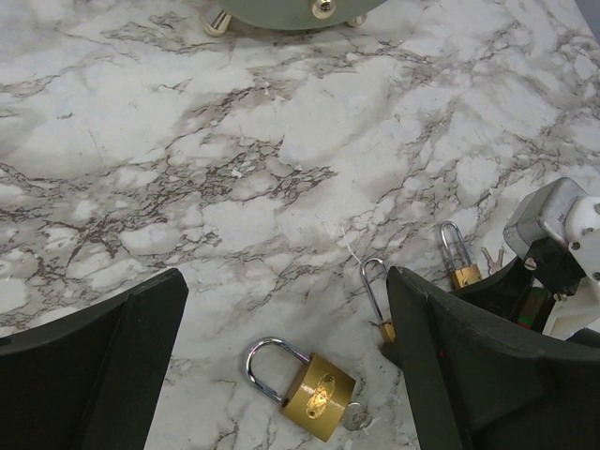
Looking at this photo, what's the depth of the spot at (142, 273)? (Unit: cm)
Estimated at 25.3 cm.
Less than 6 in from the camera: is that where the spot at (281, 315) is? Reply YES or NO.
NO
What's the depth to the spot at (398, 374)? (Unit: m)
That's 0.302 m.
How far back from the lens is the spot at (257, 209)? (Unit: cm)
It's about 29.6 cm away.
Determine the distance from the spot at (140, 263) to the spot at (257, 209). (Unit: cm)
Around 9.6 cm.
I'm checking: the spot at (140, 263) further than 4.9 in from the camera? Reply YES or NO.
YES
